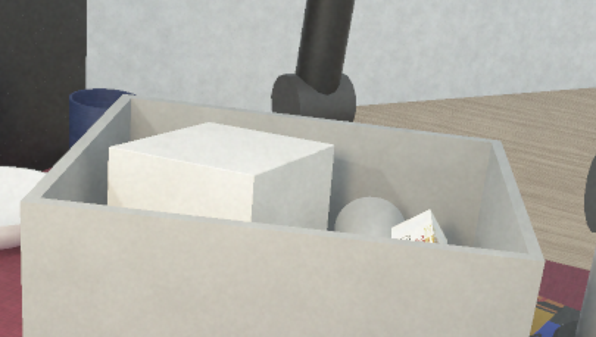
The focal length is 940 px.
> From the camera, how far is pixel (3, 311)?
~0.910 metres.
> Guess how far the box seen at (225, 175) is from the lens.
~0.802 metres.
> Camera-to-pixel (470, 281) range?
~0.722 metres.
